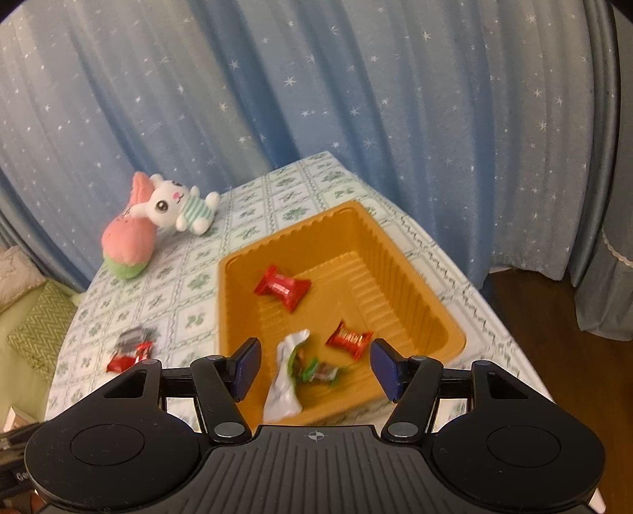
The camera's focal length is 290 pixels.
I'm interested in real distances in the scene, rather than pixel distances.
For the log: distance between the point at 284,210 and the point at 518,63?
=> 847 mm
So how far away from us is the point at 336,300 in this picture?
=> 373 mm
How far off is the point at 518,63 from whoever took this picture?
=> 566 mm
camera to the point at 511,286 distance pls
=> 1095 mm
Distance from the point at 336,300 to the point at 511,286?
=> 1103 mm
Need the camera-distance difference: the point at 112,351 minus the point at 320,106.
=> -255 mm
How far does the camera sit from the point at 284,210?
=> 582 mm
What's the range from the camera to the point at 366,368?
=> 291 mm
